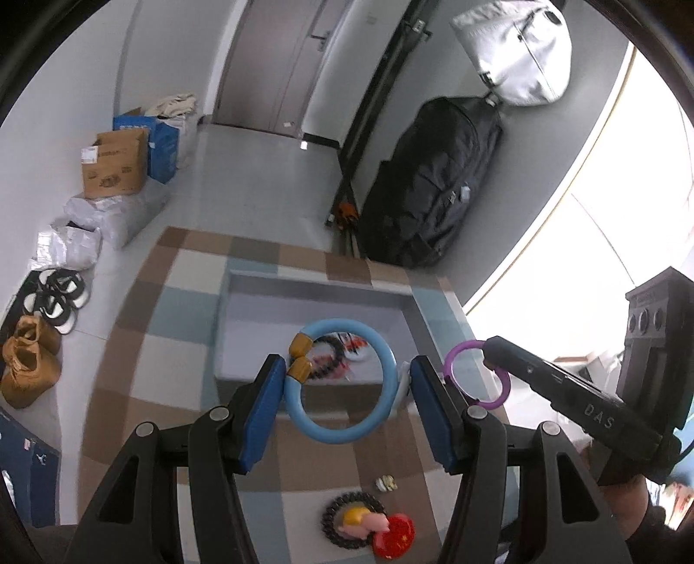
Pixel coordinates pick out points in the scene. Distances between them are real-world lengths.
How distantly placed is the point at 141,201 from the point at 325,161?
1454 mm

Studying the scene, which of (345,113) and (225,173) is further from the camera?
(345,113)

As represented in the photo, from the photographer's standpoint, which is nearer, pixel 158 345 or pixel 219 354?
pixel 219 354

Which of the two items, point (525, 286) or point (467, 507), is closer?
point (467, 507)

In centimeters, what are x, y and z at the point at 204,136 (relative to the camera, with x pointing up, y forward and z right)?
(124.2, 158.9, -109.7)

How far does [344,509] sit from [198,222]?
1.093 meters

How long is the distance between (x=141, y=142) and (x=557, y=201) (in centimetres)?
121.2

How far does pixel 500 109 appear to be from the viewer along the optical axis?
41.0 cm

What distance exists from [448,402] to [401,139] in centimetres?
63.2

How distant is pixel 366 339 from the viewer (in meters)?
0.127

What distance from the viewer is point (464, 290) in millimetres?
530

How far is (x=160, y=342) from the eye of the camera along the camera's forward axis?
0.195 m

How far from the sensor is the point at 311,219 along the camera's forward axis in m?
1.224

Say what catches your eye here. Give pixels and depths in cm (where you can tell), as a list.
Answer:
- small trinket [385, 484]: 17.6 cm
- white badge [356, 354]: 26.3 cm
- red badge [393, 542]
- black coil band [330, 347]
- black backpack [434, 187]: 46.9 cm
- pink-and-yellow charm [354, 519]: 13.9 cm

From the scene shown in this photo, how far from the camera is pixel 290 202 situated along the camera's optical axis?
1.269 meters

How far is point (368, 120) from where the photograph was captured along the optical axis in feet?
2.769

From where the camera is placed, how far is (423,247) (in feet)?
1.757

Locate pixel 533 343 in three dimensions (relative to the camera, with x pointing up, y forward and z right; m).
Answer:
(-0.151, 0.694, 0.599)
